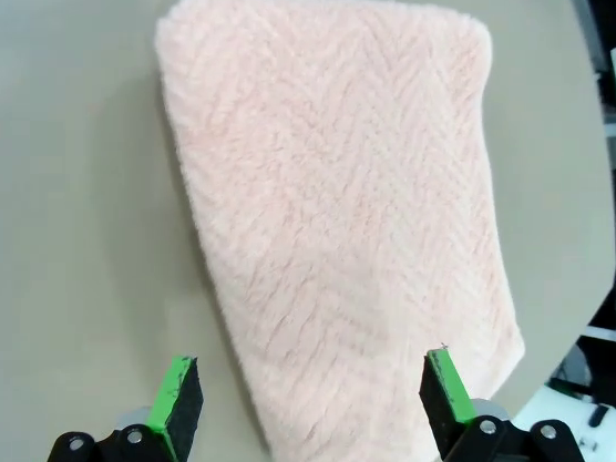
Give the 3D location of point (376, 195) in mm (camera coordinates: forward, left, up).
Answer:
(178, -30, 16)

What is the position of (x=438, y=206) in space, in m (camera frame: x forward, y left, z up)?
(0.201, -0.067, 0.013)

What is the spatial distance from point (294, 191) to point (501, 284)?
0.516ft

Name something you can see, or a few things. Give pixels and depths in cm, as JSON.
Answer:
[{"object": "towel", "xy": [341, 212], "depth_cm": 16.8}]

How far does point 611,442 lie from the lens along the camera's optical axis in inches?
17.27

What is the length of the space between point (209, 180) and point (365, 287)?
0.08 metres

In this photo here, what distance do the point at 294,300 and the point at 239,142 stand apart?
64 millimetres

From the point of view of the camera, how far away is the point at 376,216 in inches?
7.00

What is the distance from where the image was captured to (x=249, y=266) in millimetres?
149

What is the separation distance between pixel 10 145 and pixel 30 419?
0.13 metres

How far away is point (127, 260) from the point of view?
0.570 feet

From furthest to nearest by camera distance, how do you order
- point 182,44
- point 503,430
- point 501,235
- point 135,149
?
point 501,235
point 135,149
point 182,44
point 503,430

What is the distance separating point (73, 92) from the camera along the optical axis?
0.517 ft

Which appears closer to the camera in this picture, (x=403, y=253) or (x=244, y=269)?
(x=244, y=269)

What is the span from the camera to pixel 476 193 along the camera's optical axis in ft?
0.73

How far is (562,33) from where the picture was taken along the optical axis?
455mm

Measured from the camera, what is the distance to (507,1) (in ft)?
1.19

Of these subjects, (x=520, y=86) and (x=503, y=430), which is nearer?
(x=503, y=430)
